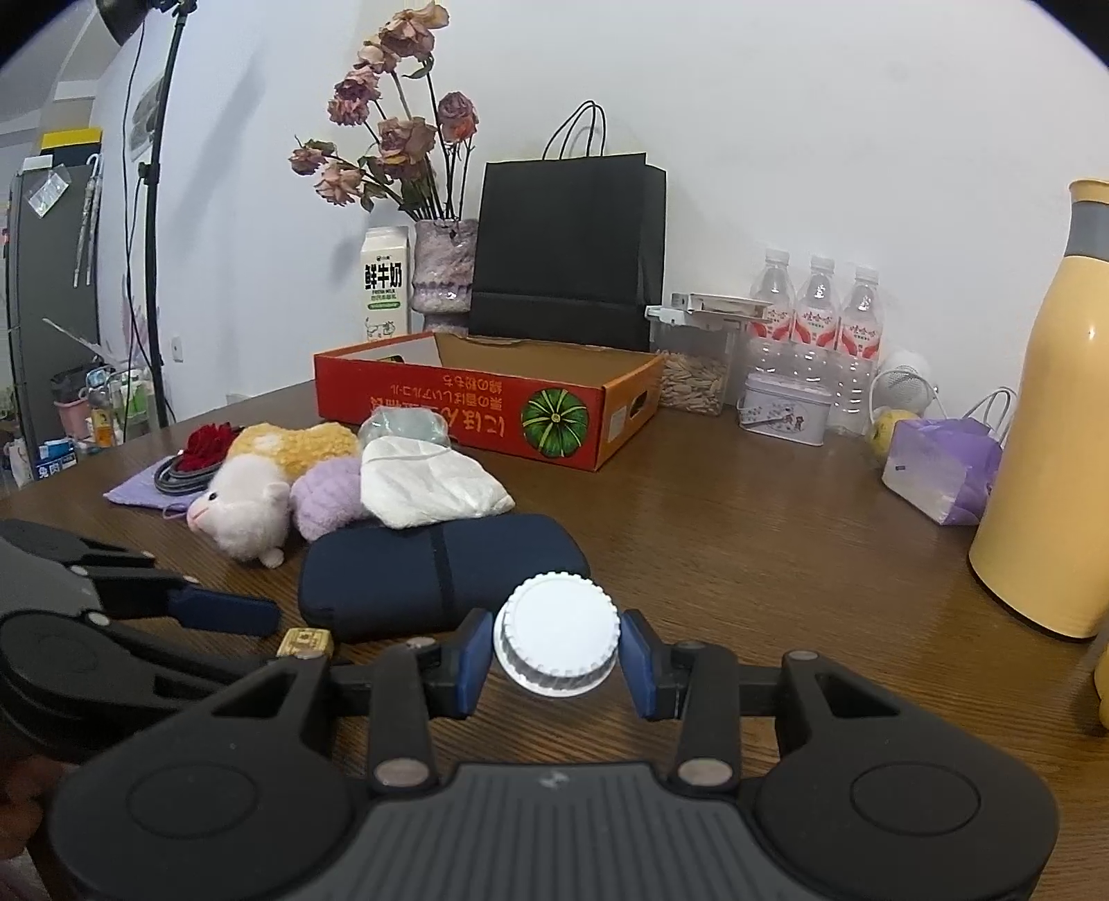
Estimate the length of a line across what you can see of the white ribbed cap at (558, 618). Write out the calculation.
Real size ≈ 3.7 cm
Endpoints: (546, 697), (566, 571)
Size in pixels = √((566 - 546)² + (697 - 571)²) = 128 px
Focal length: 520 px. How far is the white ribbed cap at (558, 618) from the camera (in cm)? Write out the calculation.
Distance from the camera = focal length × real size / size in pixels = 520 × 3.7 / 128 = 15.0 cm
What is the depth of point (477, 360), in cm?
67.0
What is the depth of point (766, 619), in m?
0.248
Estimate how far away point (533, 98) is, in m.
0.638
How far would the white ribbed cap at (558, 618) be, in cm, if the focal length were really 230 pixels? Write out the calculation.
Distance from the camera = focal length × real size / size in pixels = 230 × 3.7 / 128 = 6.6 cm
